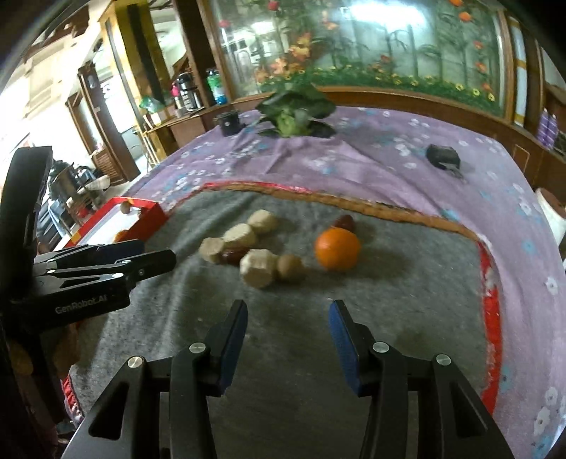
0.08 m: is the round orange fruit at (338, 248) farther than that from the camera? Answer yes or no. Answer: Yes
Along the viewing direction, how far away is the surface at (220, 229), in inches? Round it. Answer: Roughly 9 in.
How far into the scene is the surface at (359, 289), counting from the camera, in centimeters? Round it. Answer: It's roughly 16 cm from the lens.
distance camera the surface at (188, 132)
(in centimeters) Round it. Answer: The surface at (188, 132) sits about 140 cm away.
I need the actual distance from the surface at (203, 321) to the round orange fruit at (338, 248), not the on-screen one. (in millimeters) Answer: ~121 mm
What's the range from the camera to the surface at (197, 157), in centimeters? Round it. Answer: Its depth is about 45 cm.
